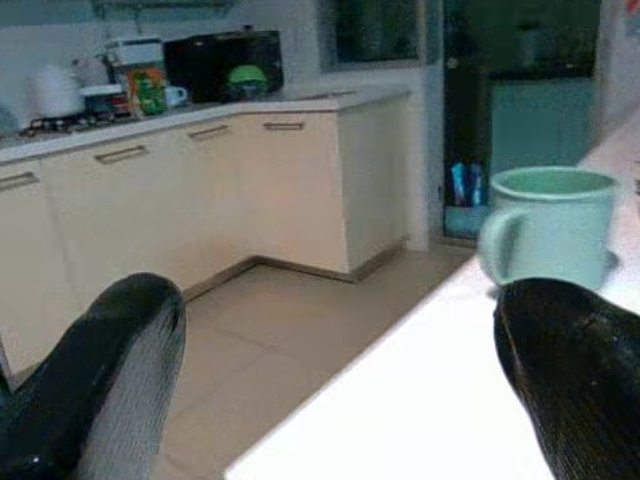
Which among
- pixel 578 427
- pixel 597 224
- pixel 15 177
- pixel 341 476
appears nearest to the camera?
pixel 578 427

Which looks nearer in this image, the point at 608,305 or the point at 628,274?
the point at 608,305

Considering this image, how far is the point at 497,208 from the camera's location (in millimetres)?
355

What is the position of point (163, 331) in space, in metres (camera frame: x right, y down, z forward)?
(-0.026, 0.015, 0.089)

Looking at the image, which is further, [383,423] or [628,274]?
[628,274]

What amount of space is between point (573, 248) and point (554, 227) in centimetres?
1.8

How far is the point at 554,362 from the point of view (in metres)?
0.08

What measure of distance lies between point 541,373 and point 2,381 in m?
1.69

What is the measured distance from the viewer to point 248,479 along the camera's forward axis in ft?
0.75

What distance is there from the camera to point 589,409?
0.241 ft

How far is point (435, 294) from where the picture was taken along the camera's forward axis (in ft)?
1.22

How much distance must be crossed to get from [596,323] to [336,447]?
0.19 metres

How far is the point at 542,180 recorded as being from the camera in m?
0.39

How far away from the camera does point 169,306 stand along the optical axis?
93mm

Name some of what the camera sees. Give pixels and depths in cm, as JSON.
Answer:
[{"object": "green mug", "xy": [550, 224], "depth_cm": 33.9}]

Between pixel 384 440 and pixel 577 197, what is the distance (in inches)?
7.45

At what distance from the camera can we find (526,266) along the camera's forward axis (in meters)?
0.35

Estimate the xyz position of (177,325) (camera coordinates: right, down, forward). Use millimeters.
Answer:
(-28, 17, 104)
